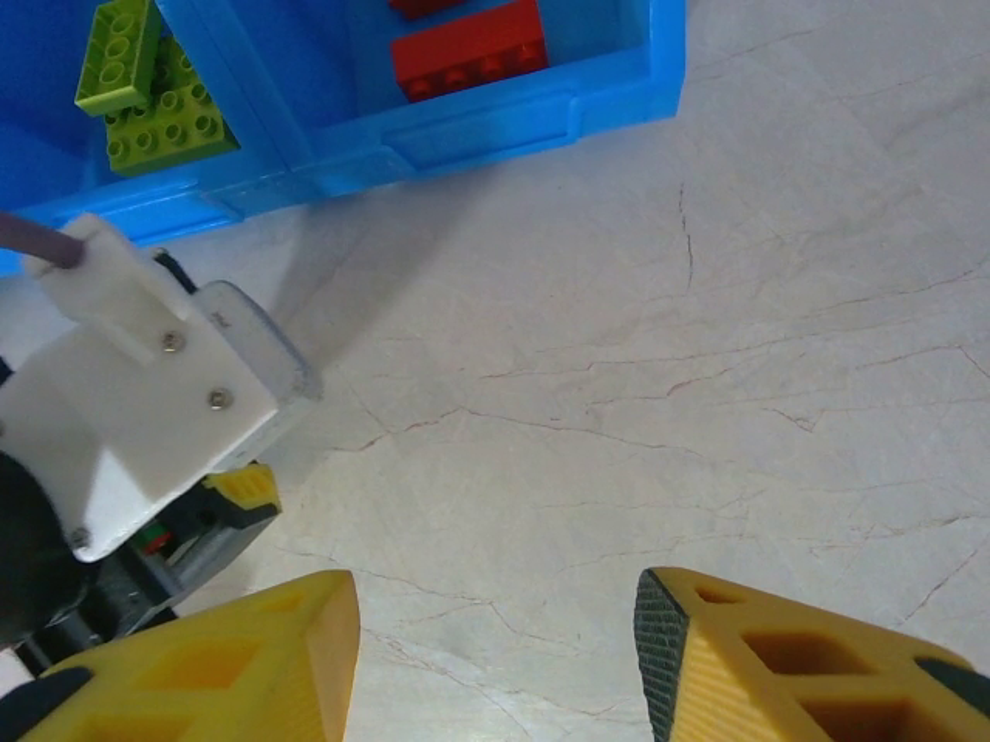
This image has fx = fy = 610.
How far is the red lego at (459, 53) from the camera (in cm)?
25.1
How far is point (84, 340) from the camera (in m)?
0.15
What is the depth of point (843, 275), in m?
0.25
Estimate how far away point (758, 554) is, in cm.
24.5
